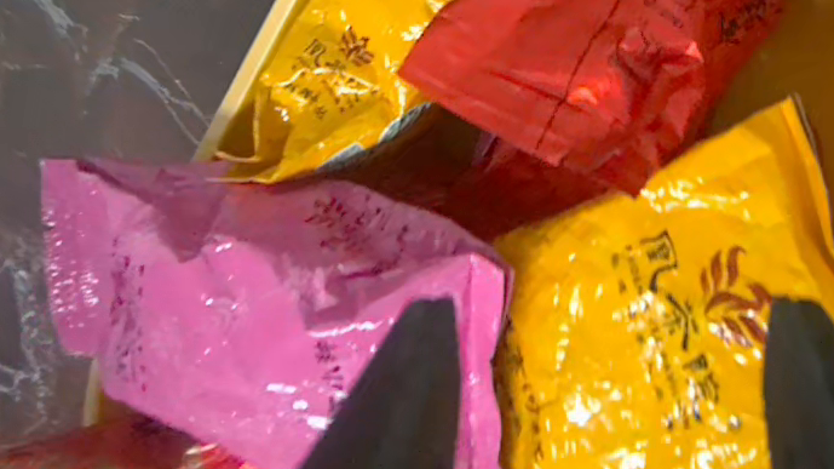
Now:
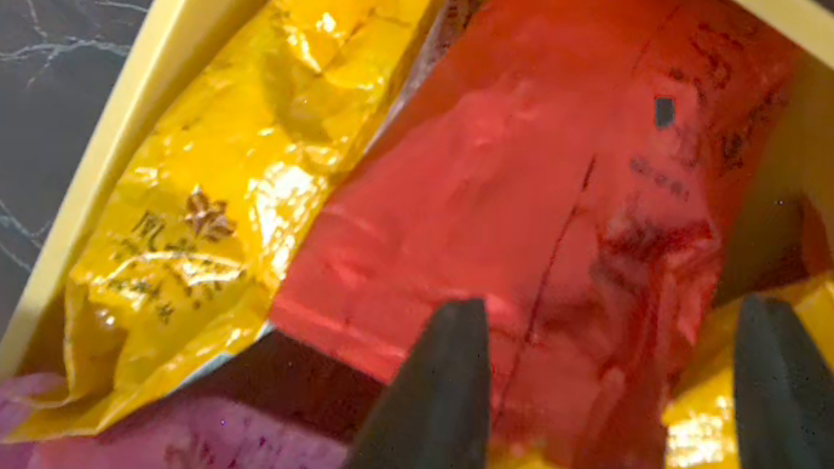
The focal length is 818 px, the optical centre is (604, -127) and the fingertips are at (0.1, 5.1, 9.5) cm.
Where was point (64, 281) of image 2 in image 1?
[255, 86]
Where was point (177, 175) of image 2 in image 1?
[337, 16]
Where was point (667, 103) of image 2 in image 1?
out of view
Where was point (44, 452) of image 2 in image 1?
[234, 195]
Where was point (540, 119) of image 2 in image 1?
out of view
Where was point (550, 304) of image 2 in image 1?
[580, 80]
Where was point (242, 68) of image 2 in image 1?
out of view
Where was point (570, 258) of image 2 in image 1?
[597, 54]
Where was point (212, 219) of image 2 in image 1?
[357, 50]
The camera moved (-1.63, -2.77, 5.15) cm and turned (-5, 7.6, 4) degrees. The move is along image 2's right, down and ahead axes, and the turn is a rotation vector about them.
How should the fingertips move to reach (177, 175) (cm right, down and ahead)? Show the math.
Same point in image 1: (337, 16)
Lens distortion: small
With the camera's turn undone = (337, 16) rotated by (5, -7.6, -4) degrees = (224, -28)
Disparity in y = -28 - 175 = -203 px
Pixels from centre = -28 - (-127) = 99 px
Depth = (focal length * move down - pixels from centre * move ahead) / disparity = (818 * (-2.77) - 99 * 5.15) / (-203) = (-2265.86 - 509.85) / (-203) = -2775.71 / (-203) = 13.7 cm
Right of the camera ≈ -7.2 cm
Down from the camera ≈ 4.7 cm
Offset = (right, down, depth) - fingertips = (-7.2, 4.7, 13.7) - (0.1, 5.1, 9.5) = (-7.3, -0.4, 4.2) cm
Between the fingers? no
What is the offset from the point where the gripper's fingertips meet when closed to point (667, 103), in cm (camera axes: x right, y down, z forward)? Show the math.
Same point in image 1: out of view, so can't triangulate
Depth by eye ≈ 12.0 cm
Right of the camera ≈ 0.9 cm
Down from the camera ≈ 3.1 cm
Offset = (right, down, depth) - fingertips = (0.9, 3.1, 12.0) - (0.1, 5.1, 9.5) = (0.8, -2.0, 2.5) cm
Between the fingers? no
